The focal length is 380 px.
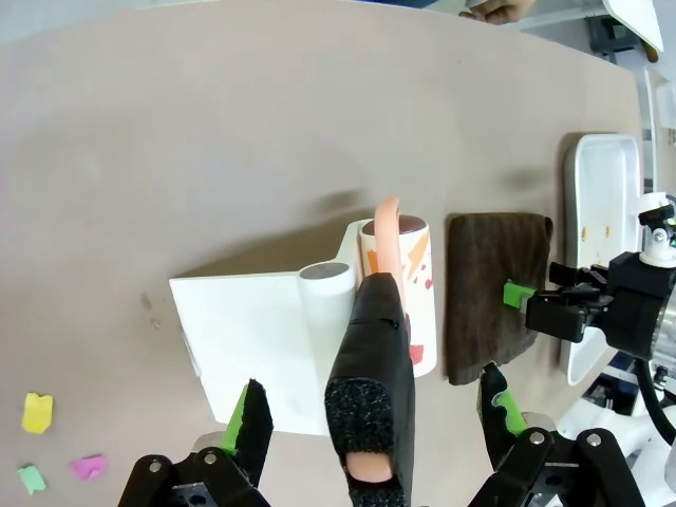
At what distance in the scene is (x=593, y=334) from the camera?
1.830 feet

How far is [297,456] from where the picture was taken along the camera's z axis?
0.905ft

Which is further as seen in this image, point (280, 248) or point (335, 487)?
point (335, 487)

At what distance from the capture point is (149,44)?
17.4cm

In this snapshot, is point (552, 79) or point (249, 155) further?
point (552, 79)

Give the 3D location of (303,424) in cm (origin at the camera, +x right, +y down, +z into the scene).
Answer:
(-2.0, 9.5, 20.8)

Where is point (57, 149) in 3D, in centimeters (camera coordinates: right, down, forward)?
(-15.1, -5.9, 16.1)

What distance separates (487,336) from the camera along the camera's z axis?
1.166 ft

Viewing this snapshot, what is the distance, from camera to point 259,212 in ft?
0.75

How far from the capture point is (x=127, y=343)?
19.9 centimetres

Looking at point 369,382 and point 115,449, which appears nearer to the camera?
point 369,382

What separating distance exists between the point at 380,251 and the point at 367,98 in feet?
0.40

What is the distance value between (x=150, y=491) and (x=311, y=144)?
8.35 inches

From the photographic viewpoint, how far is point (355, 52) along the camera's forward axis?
0.24 m

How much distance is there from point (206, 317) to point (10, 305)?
0.398ft

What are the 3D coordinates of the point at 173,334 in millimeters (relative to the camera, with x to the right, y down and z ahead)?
(-99, 45, 214)

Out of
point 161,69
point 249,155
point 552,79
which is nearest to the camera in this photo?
point 161,69

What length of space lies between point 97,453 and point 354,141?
277mm

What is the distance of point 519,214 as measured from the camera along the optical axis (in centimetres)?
35.8

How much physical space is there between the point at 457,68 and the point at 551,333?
254 millimetres

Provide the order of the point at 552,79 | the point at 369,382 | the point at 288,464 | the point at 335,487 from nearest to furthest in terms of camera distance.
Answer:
the point at 369,382 → the point at 288,464 → the point at 335,487 → the point at 552,79

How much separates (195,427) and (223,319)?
90 millimetres

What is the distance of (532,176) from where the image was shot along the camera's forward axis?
0.37 metres
